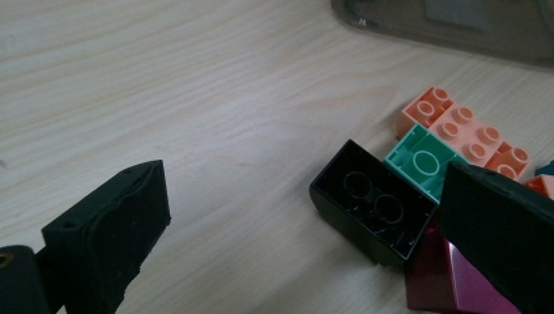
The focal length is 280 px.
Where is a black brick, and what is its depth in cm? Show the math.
Location: (373, 200)
Opposite edges: (323, 169), (417, 242)
Apparent size = sqrt((417 - 323)**2 + (242 - 169)**2) = 119 px
Real size ~ 4.8 cm
Depth = focal length * real size / apparent size = 280 * 4.8 / 119 = 11.3 cm
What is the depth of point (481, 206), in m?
0.071
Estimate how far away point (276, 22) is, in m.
0.200
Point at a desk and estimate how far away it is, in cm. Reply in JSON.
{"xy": [196, 84], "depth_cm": 16.7}
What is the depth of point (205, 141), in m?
0.151
